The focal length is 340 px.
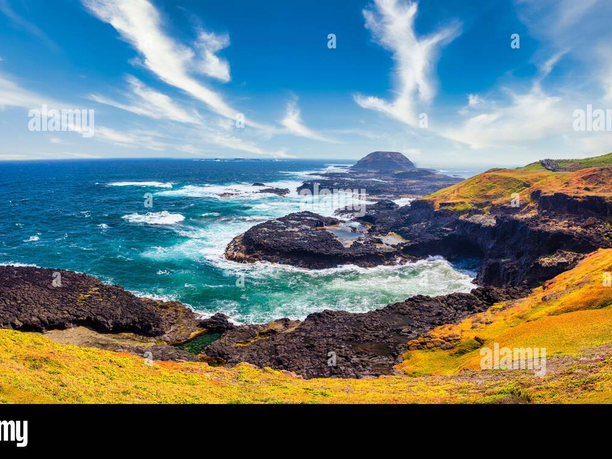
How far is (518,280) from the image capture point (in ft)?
156

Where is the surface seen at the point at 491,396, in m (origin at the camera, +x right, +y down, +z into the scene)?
(9.32, 8.38, 16.42)

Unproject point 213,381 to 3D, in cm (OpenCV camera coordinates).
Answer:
(-615, 1019, 2347)

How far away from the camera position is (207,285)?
53556 millimetres

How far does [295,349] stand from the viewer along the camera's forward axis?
113ft

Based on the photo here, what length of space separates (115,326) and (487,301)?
44600 mm

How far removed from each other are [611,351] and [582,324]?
22.3 feet

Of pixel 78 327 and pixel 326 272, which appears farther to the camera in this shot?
pixel 326 272

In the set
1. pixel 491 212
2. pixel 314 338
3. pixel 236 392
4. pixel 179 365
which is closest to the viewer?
pixel 236 392

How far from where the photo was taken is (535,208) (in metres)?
62.3

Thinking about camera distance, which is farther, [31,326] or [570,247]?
[570,247]

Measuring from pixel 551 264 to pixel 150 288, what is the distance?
56623 millimetres

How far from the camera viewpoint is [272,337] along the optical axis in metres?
37.3

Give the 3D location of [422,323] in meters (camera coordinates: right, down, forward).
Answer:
(13.62, 10.99, 38.81)

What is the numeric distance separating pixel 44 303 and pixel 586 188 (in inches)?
3297

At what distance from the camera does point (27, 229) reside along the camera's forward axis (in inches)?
3216

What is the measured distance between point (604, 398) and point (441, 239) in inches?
2291

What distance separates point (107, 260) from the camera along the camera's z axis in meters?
62.5

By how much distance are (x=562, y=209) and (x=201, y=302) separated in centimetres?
5967

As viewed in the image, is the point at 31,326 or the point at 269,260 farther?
the point at 269,260

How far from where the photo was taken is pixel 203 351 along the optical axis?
117 ft

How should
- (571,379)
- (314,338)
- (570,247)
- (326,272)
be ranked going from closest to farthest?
(571,379) < (314,338) < (570,247) < (326,272)

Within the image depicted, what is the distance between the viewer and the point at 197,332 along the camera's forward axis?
1595 inches
